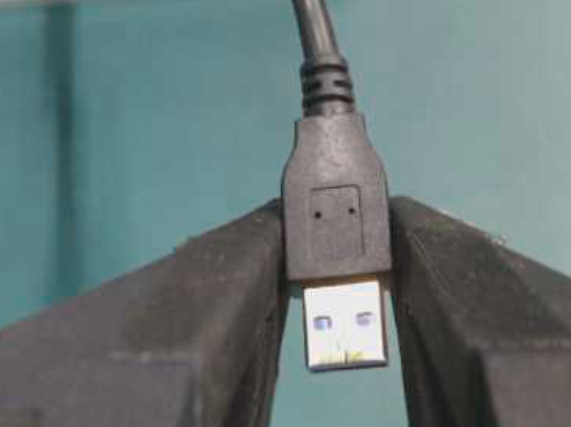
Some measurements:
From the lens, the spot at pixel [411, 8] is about 23.5 cm away.
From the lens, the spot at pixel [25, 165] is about 21.6 cm away.
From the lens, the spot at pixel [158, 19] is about 22.3 cm away.
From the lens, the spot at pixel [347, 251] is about 13.0 cm away.
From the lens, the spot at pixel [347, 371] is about 22.6 cm away.
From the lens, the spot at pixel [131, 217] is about 22.0 cm away.
